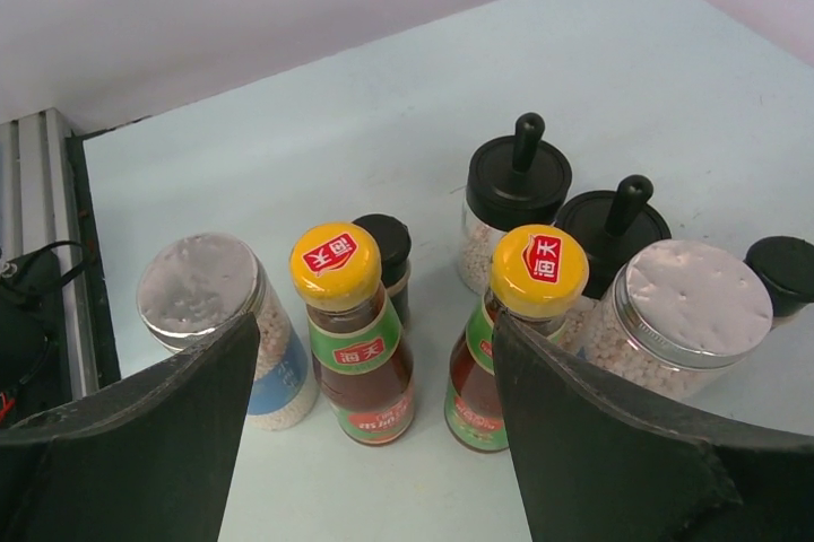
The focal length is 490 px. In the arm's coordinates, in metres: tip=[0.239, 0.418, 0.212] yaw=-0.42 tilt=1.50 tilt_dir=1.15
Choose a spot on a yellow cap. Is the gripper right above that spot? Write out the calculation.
Yellow cap: at (538, 265)
Spot straight below the gripper: (402, 472)
Error right in the image ~ 0.056 m
Error up in the image ~ 0.025 m
Image right, in the arm's axes = (cos(yaw), sin(yaw)) = (cos(-0.42), sin(-0.42)) = (0.913, -0.408)
Image up, in the arm's axes = (-sin(yaw), cos(yaw)) = (0.408, 0.913)
Move = error right * image right + error up * image up = 0.056 * (0.913, -0.408) + 0.025 * (0.408, 0.913) = (0.061, 0.000) m
Goal = tip + move = (0.239, 0.418) + (0.061, 0.000) = (0.300, 0.418) m
Length of the move = sqrt(0.061**2 + 0.000**2) = 0.061 m
Lined up (within 0.02 m)? 0.061 >= 0.02, so no
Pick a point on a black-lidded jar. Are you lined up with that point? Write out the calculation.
Black-lidded jar: at (386, 228)
Spot straight below the gripper: (402, 472)
Error right in the image ~ -0.002 m
Error up in the image ~ 0.112 m
Image right, in the arm's axes = (cos(yaw), sin(yaw)) = (cos(-0.42), sin(-0.42)) = (0.913, -0.408)
Image up, in the arm's axes = (-sin(yaw), cos(yaw)) = (0.408, 0.913)
Move = error right * image right + error up * image up = -0.002 * (0.913, -0.408) + 0.112 * (0.408, 0.913) = (0.044, 0.103) m
Goal = tip + move = (0.239, 0.418) + (0.044, 0.103) = (0.283, 0.521) m
Length of the move = sqrt(0.044**2 + 0.103**2) = 0.112 m
Lined up (within 0.02 m)? 0.112 >= 0.02, so no
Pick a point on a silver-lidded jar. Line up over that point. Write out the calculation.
Silver-lidded jar: at (206, 285)
Spot straight below the gripper: (402, 472)
Error right in the image ~ -0.080 m
Error up in the image ~ 0.049 m
Image right, in the arm's axes = (cos(yaw), sin(yaw)) = (cos(-0.42), sin(-0.42)) = (0.913, -0.408)
Image up, in the arm's axes = (-sin(yaw), cos(yaw)) = (0.408, 0.913)
Move = error right * image right + error up * image up = -0.080 * (0.913, -0.408) + 0.049 * (0.408, 0.913) = (-0.053, 0.077) m
Goal = tip + move = (0.239, 0.418) + (-0.053, 0.077) = (0.186, 0.495) m
Length of the move = sqrt((-0.053)**2 + 0.077**2) = 0.093 m
Lined up already (within 0.02 m)? 0.093 >= 0.02, so no
